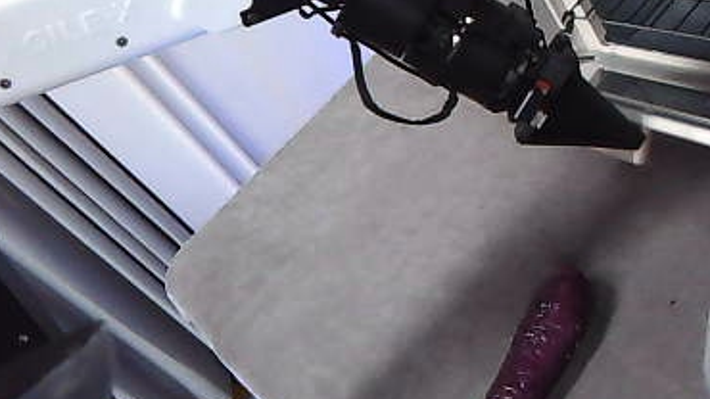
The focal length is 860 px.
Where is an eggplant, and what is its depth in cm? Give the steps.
Pixel: (549, 332)
Endpoints: (502, 366), (550, 391)
Apparent size = √((550 - 502)² + (391 - 366)²) = 54 px
Physical size ≈ 3.6 cm
Distance = focal length · physical size / apparent size = 860 · 3.6 / 54 = 57.3 cm
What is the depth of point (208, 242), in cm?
96.4
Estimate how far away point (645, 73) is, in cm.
73.6
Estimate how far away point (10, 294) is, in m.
0.498
